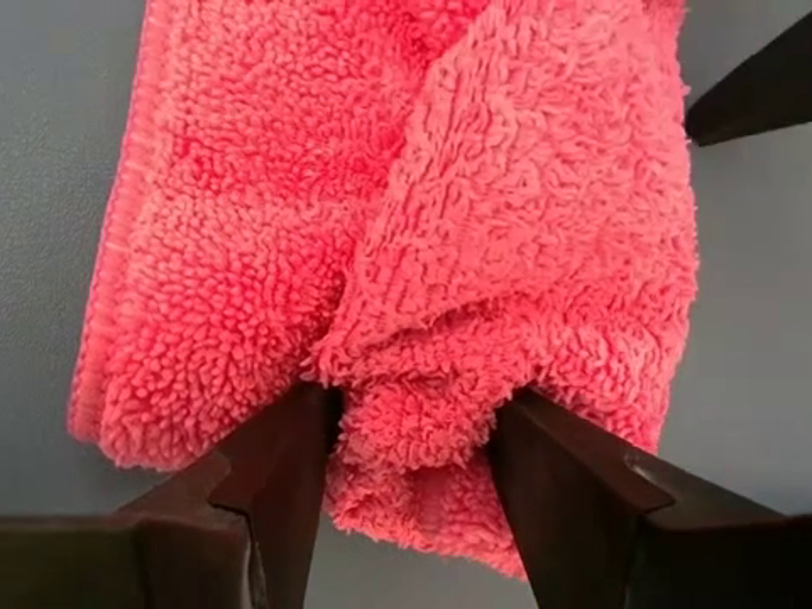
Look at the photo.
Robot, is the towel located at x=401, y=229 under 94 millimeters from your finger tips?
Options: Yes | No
Yes
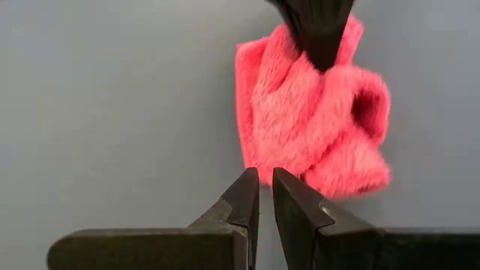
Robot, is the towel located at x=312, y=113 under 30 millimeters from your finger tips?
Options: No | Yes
No
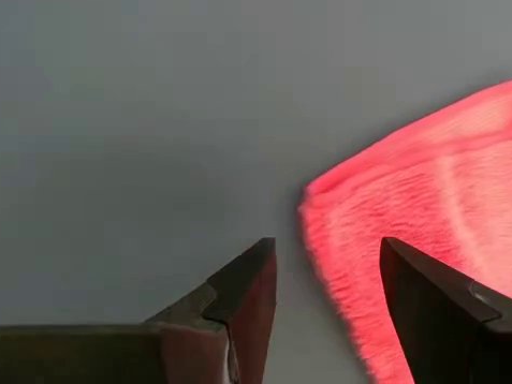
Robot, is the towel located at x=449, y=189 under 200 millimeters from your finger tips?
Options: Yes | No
Yes
